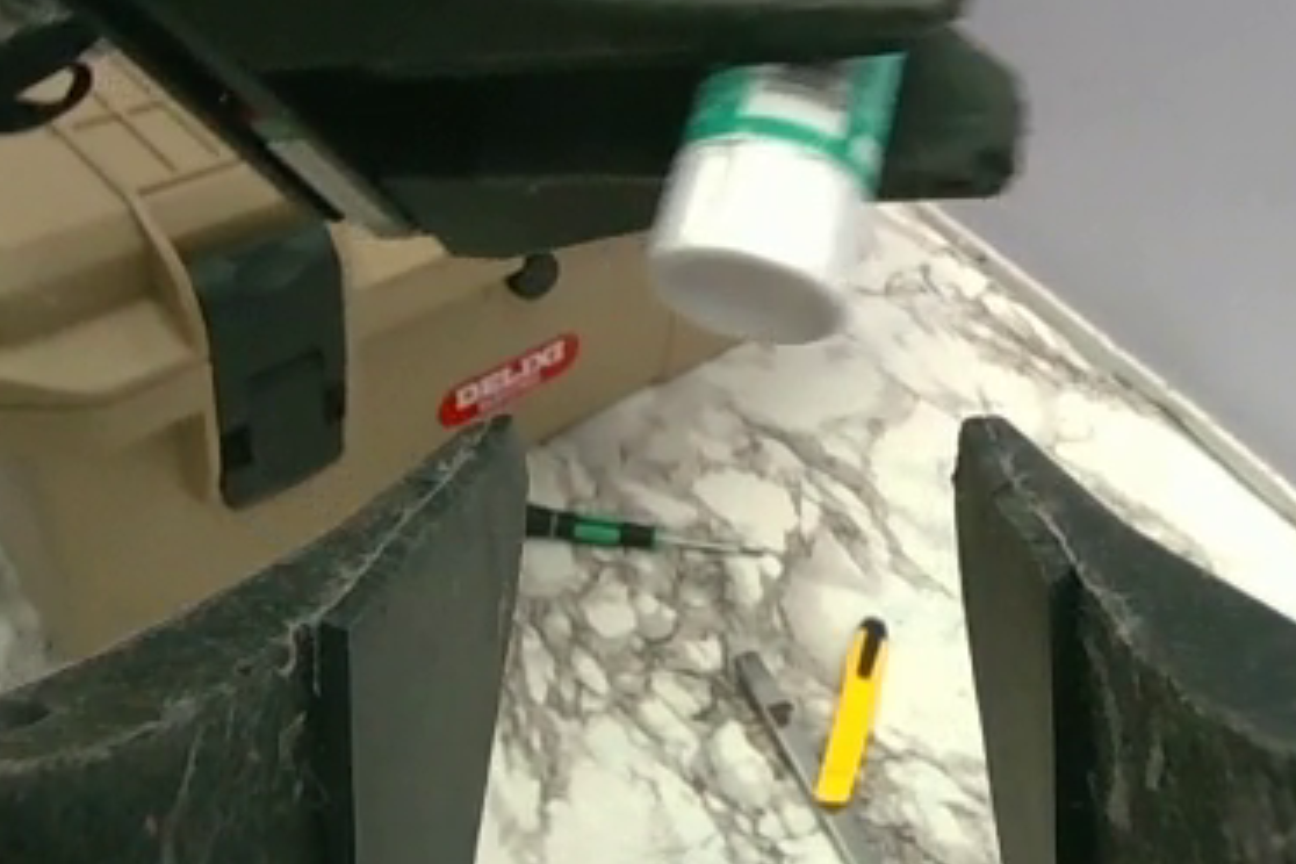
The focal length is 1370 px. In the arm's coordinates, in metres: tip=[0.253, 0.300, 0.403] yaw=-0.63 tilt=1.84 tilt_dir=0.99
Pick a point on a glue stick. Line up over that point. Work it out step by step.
Glue stick: at (771, 179)
Where the gripper would land: (734, 453)
Offset right in the picture ≈ -0.002 m
Offset up in the picture ≈ -0.004 m
Picture right, in the arm's axes = (cos(yaw), sin(yaw)) = (cos(-0.63), sin(-0.63)) = (0.808, -0.589)
Picture up, in the arm's axes = (-sin(yaw), cos(yaw)) = (0.589, 0.808)
Move = offset right * picture right + offset up * picture up = -0.002 * (0.808, -0.589) + (-0.004) * (0.589, 0.808) = (-0.004, -0.002) m
Goal = tip + move = (0.253, 0.300) + (-0.004, -0.002) = (0.249, 0.298) m
Length of the move = sqrt((-0.004)^2 + (-0.002)^2) = 0.004 m
Lined up before the move (within 0.02 m)? 0.004 < 0.02, so yes
